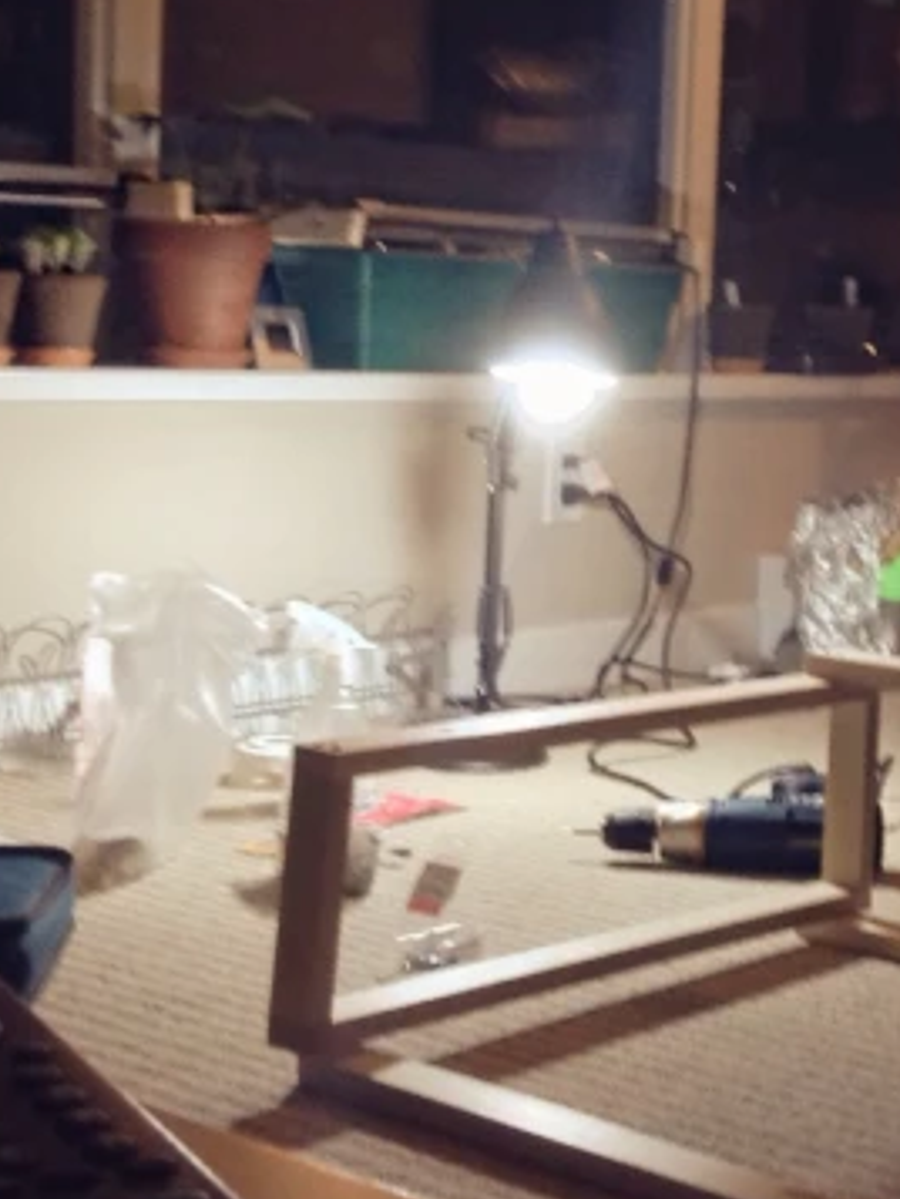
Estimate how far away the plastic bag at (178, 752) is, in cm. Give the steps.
Edges: (163, 573), (137, 877)
True span ≈ 26.5 cm
Span in pixels = √((163 - 137)² + (877 - 573)²) = 305 px
Focal length ≈ 2330 px
Depth = focal length × true span / span in pixels = 2330 × 26.5 / 305 = 202.4 cm
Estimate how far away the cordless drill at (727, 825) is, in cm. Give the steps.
Edges: (599, 827), (823, 827)
True span ≈ 18.8 cm
Span in pixels = 823 - 599 = 224 px
Depth = focal length × true span / span in pixels = 2330 × 18.8 / 224 = 195.6 cm
